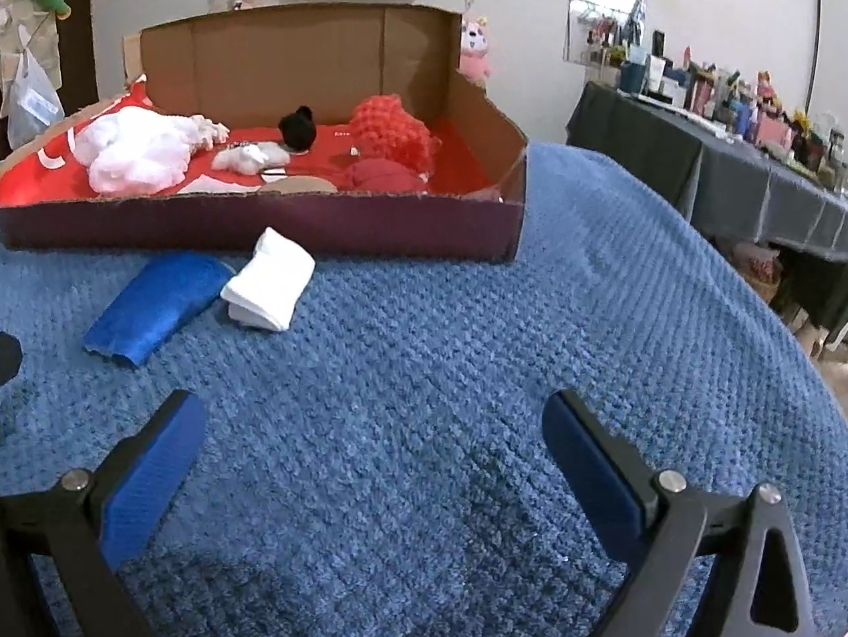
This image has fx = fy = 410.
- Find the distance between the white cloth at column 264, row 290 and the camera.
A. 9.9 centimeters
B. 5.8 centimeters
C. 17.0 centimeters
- C
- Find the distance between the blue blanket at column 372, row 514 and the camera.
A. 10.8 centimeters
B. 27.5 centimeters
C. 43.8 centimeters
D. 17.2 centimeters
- A
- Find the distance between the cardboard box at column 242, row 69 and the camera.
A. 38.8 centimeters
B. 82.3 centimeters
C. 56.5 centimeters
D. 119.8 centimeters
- A
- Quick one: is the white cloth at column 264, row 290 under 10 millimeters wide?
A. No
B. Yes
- A
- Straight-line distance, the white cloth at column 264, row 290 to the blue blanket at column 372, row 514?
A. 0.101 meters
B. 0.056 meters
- A
